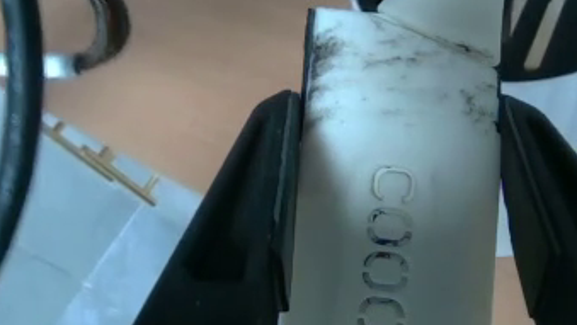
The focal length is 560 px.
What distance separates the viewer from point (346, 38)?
0.441ft

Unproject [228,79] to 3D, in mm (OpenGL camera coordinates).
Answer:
(-55, 80, -540)

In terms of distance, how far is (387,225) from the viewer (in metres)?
0.117

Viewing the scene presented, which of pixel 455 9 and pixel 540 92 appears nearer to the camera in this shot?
pixel 455 9

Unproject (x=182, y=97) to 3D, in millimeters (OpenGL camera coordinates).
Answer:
(-99, 62, -547)

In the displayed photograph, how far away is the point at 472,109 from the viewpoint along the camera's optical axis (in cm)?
12.5

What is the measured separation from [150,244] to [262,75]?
37.30 inches

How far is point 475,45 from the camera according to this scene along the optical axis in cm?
12.8

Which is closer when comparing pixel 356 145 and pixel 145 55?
pixel 356 145

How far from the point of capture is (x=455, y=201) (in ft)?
0.388

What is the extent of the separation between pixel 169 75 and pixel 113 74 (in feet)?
0.216

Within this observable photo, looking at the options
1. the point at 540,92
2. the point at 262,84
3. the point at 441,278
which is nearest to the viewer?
the point at 441,278

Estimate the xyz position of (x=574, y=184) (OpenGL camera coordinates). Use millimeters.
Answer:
(54, -4, -100)

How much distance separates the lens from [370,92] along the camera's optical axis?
127mm

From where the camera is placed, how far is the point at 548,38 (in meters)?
0.222

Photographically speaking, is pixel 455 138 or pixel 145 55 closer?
pixel 455 138

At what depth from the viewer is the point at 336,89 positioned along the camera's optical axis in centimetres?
12.9

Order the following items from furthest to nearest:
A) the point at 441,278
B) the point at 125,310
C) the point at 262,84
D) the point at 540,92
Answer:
the point at 125,310
the point at 262,84
the point at 540,92
the point at 441,278

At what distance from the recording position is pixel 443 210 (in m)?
0.118

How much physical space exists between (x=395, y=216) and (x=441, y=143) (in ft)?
0.066

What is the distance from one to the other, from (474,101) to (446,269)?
0.040 metres

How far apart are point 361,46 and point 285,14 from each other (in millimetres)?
447
